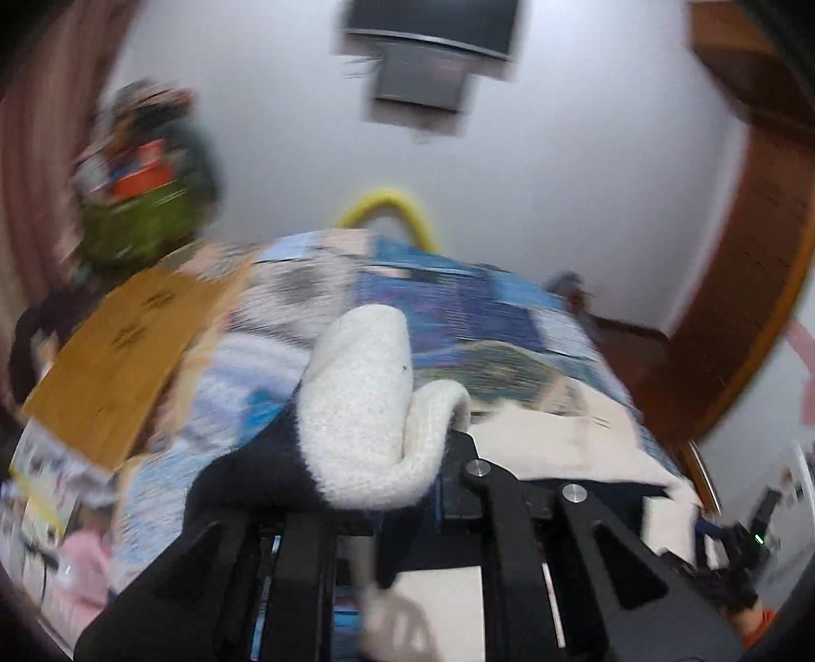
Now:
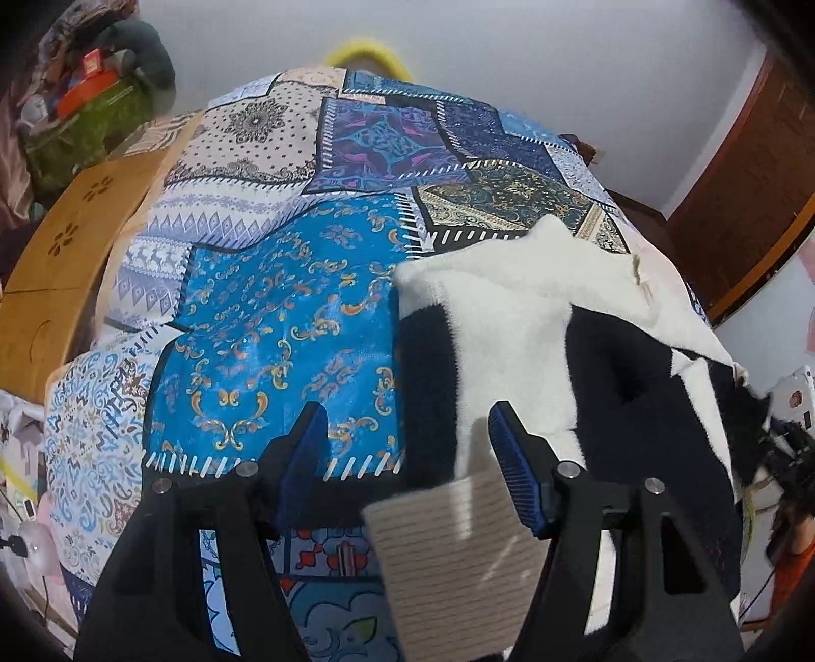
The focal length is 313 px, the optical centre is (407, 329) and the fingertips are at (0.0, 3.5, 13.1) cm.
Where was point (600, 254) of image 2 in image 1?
[546, 423]
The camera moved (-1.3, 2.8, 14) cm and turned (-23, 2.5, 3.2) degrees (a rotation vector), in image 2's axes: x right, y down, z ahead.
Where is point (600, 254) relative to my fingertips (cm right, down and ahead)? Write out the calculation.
Same point in image 1: (546, 423)
Lens distortion: too large to triangulate
Estimated depth ≈ 23.8 cm
Right of the camera ≈ 17.4 cm
Down from the camera ≈ -6.7 cm
From the fingertips = (right, down, depth) - fingertips = (17.4, -6.7, 23.8) - (0.0, 3.5, 13.1) = (17.4, -10.2, 10.7) cm
Is that point where the fingertips would close? no
